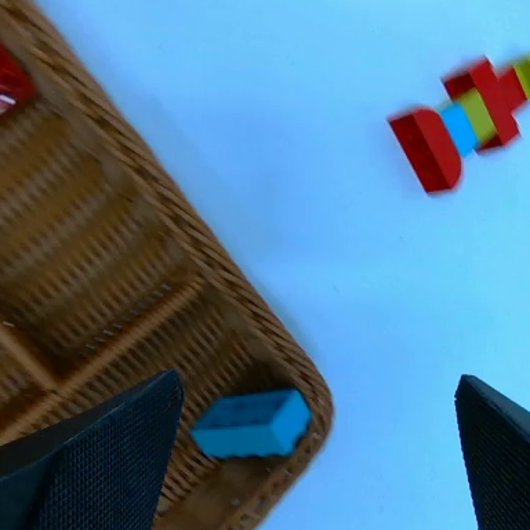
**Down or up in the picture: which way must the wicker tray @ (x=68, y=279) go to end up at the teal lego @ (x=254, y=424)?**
down

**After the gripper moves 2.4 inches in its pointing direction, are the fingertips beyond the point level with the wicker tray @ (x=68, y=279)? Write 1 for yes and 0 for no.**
0

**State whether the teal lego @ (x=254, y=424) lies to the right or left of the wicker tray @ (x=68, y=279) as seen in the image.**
right

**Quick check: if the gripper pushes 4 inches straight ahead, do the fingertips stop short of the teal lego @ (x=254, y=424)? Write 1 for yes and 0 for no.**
0

